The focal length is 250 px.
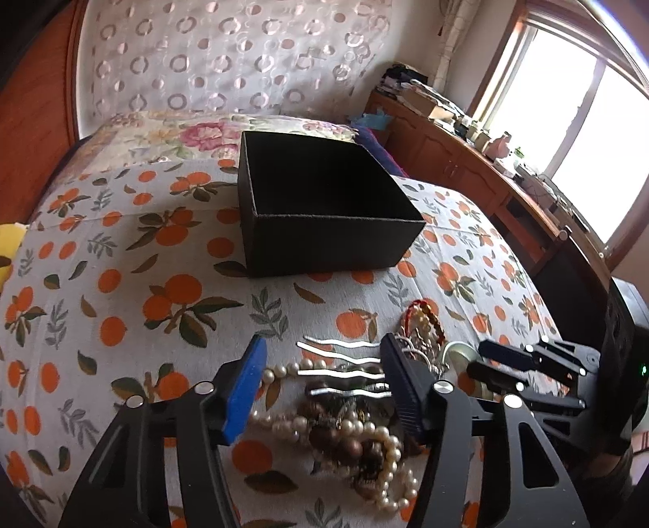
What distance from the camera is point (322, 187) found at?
25.7cm

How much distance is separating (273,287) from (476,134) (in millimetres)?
1899

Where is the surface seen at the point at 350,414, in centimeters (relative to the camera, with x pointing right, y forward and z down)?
(1.4, 11.4, 7.1)

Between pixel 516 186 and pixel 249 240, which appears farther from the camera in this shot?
pixel 516 186

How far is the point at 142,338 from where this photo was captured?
119 millimetres

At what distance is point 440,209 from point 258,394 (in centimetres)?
33.7

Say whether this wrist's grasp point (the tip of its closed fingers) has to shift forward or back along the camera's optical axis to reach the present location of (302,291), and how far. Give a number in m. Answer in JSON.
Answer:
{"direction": "forward", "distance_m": 0.045}

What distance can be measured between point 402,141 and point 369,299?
5.936 ft

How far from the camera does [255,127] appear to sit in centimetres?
95.0

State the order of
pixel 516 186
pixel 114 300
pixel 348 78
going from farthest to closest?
pixel 348 78
pixel 516 186
pixel 114 300

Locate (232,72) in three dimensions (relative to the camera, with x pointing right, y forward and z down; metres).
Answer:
(-0.669, 1.275, -1.491)

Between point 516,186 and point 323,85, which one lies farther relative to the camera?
point 323,85

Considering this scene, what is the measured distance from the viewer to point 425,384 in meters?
0.077

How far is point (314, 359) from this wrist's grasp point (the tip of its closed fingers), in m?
0.023

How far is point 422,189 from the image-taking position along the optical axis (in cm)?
34.8

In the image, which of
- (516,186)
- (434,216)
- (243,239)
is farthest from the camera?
(516,186)

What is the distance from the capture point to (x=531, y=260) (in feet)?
3.046

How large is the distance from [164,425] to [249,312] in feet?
0.327

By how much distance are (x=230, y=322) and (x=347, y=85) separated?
7.228ft

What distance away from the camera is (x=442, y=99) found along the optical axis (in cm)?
125.2

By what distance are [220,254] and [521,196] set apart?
4.475 feet

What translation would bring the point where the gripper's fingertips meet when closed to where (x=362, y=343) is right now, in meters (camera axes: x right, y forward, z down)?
(0.026, 0.032, 0.011)

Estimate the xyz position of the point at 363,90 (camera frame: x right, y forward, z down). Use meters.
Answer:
(0.341, 1.700, -1.603)

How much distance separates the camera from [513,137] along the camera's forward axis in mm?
1086

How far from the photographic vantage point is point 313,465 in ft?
0.349

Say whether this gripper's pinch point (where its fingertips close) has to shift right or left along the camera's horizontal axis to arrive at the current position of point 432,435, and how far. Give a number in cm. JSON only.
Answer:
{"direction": "right", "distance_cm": 3.3}

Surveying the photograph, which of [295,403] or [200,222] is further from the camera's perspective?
[200,222]
